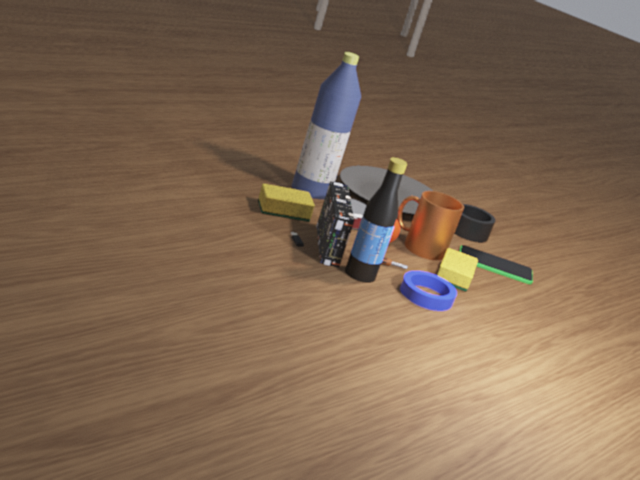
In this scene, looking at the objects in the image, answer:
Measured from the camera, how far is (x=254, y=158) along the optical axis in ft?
6.782

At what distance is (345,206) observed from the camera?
1686 mm

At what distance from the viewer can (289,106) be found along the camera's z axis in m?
2.507

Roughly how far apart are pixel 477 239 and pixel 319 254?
0.445 metres

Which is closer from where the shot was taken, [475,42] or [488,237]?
[488,237]

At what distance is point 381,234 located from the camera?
1613 mm

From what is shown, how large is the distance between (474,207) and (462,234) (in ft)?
0.304

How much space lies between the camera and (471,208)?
204.4 centimetres

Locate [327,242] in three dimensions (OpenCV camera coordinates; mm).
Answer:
(14, 5, 1655)

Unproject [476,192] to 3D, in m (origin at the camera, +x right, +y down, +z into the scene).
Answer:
(0.396, -0.120, 2.295)

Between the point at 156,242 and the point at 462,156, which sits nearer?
the point at 156,242

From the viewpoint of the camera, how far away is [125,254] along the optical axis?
1.498m

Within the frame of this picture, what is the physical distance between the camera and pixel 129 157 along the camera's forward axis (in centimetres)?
186.9

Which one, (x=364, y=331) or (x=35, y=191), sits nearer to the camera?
(x=364, y=331)

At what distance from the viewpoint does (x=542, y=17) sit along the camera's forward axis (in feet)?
19.055

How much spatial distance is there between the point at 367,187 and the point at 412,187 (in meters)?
0.124

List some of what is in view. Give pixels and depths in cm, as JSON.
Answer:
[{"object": "phone", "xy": [499, 265], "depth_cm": 188.5}]

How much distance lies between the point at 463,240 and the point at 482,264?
0.125 m
